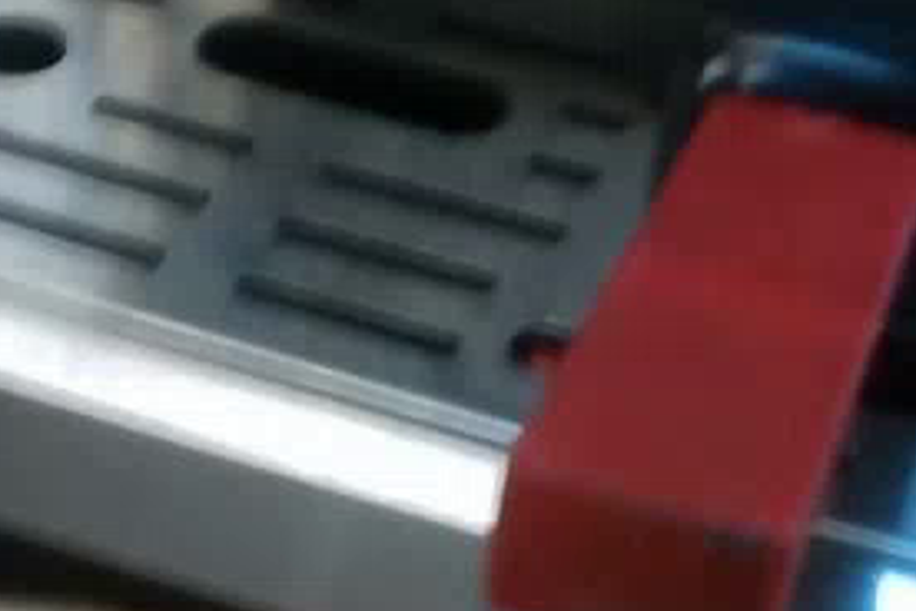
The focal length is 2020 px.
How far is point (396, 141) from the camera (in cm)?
33.5
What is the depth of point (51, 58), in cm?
35.2
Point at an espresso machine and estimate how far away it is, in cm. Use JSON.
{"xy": [904, 220], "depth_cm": 15.7}
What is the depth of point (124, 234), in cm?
31.8
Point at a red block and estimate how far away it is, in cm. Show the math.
Position in the image: (675, 453)
Edges: (578, 329), (849, 419)
Size in the image = √((849 − 578)² + (419 − 329)²) = 286 px
Physical size ≈ 2.1 cm
Distance = focal length × physical size / size in the image = 2020 × 2.1 / 286 = 14.8 cm
